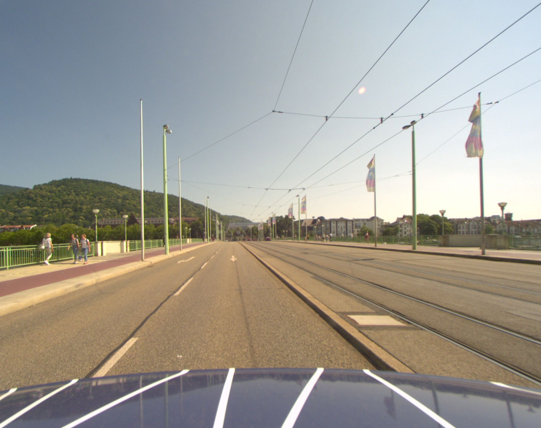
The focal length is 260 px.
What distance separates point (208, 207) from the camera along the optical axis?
59.3 m

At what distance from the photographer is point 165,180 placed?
21.1 m

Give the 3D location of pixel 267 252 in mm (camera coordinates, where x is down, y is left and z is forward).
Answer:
(3405, 456, 22879)

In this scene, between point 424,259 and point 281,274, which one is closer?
point 281,274

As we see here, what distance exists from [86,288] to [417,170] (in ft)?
82.9

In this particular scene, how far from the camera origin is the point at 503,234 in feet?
72.2

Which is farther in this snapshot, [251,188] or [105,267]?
[251,188]

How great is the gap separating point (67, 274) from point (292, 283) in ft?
31.1

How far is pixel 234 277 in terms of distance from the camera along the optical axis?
10.3 metres

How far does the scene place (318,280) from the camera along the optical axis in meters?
9.16

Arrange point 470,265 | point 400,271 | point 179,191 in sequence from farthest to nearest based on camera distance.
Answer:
point 179,191 → point 470,265 → point 400,271

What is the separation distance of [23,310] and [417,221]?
2595cm

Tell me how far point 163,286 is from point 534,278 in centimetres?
1307

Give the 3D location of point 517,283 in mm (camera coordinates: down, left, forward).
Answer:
(2260, -7680, 9422)

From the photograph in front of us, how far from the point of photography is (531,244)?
20186 mm

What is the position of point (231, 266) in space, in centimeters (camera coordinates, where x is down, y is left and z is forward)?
(287, 223, 1399)

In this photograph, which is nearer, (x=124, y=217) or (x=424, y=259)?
(x=424, y=259)

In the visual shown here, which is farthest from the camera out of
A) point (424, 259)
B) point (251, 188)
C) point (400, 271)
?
point (251, 188)

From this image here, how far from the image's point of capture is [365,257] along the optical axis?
1906cm

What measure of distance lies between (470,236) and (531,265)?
463 inches

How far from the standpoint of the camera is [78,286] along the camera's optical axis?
24.7 ft

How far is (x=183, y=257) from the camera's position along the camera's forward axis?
20973mm

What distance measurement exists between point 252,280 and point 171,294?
10.4 feet
